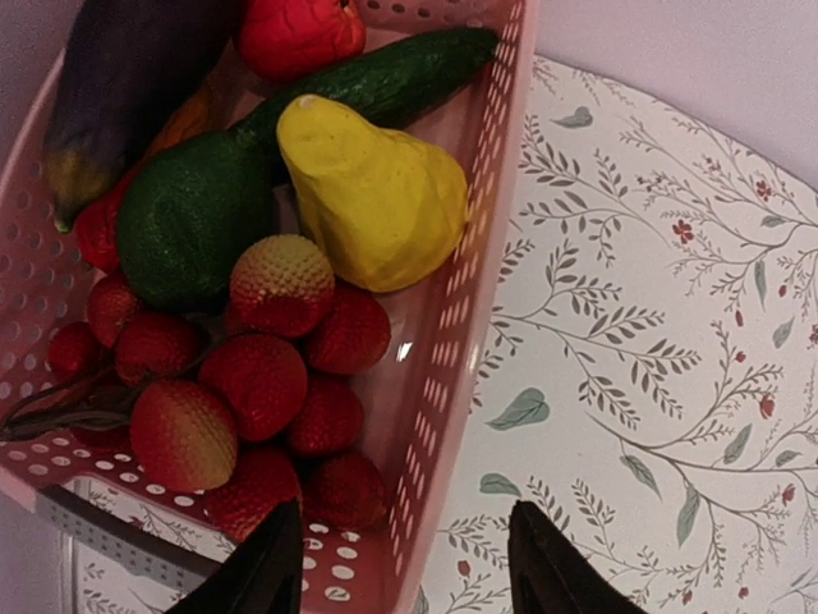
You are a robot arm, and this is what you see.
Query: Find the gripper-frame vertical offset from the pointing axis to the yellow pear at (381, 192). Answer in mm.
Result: 57 mm up
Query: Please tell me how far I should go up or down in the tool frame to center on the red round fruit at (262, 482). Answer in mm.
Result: 27 mm down
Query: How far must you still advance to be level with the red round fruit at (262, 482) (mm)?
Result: approximately 32 mm
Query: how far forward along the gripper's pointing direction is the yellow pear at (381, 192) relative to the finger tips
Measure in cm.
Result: approximately 8.7 cm
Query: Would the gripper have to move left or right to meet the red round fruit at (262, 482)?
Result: left
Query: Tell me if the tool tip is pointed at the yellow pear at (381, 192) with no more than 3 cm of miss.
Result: no
